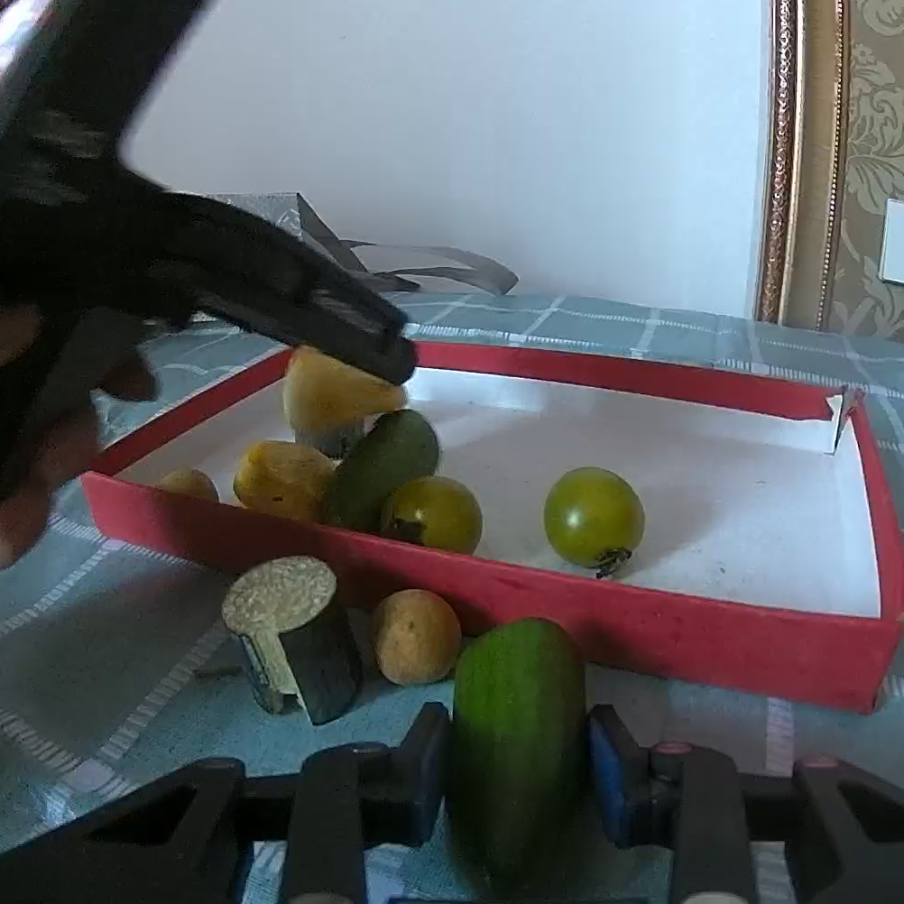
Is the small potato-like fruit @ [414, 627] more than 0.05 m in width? No.
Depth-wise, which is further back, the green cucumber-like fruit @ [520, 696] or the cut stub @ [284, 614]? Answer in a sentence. Given the green cucumber-like fruit @ [520, 696] and the cut stub @ [284, 614], the farther one from the lens is the cut stub.
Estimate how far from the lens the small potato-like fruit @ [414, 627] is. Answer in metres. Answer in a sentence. From where the picture was taken, the small potato-like fruit @ [414, 627] is about 0.181 m away.
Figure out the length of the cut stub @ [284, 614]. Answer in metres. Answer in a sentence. A ruler laid along the cut stub @ [284, 614] would read about 0.047 m.
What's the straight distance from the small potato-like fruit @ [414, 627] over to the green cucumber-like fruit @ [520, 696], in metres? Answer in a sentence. The 3D distance between the small potato-like fruit @ [414, 627] and the green cucumber-like fruit @ [520, 696] comes to 0.059 m.
